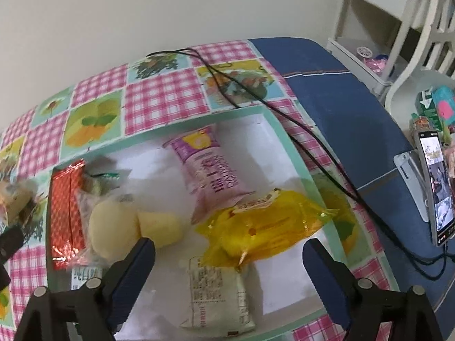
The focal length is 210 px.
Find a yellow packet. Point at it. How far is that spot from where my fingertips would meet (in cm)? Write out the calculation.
Where the fingertips would meet: pixel (228, 239), depth ~ 12.9 cm
Yellow packet: pixel (264, 227), depth ~ 15.2 cm
Ahead = object depth - fingertip depth = 15.2 - 12.9 = 2.3 cm
Right of the fingertips ~ 2.7 cm
Down from the fingertips ~ -0.2 cm
Total distance = sqrt(ahead**2 + right**2 + down**2) = sqrt(2.3**2 + 2.7**2 + (-0.2)**2) = 3.6 cm
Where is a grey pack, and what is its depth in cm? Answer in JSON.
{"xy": [216, 296], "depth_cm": 15.3}
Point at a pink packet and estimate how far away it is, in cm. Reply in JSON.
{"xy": [213, 173], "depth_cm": 18.5}
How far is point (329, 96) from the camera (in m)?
0.30
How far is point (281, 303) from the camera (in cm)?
16.4
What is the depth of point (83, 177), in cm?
19.8
